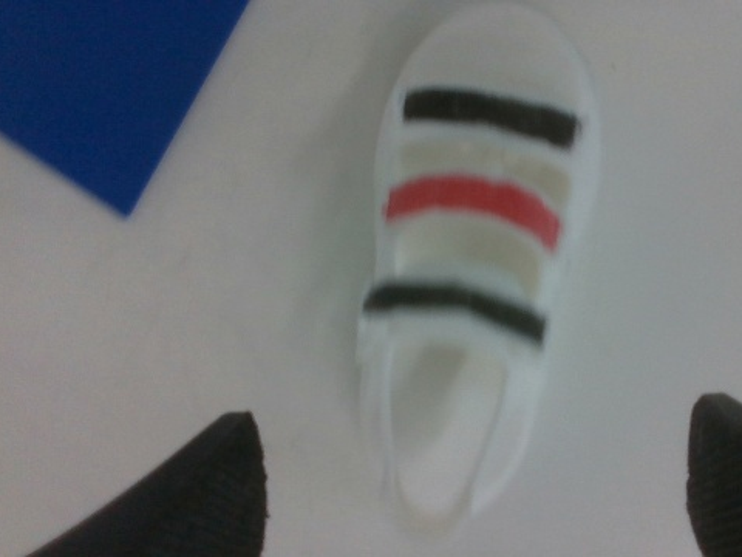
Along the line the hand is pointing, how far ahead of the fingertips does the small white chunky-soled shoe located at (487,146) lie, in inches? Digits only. 2.1
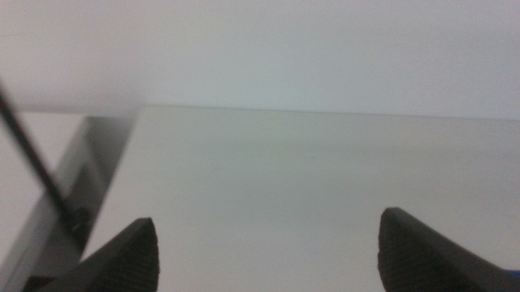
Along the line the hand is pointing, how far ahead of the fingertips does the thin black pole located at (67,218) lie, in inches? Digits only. 12.3
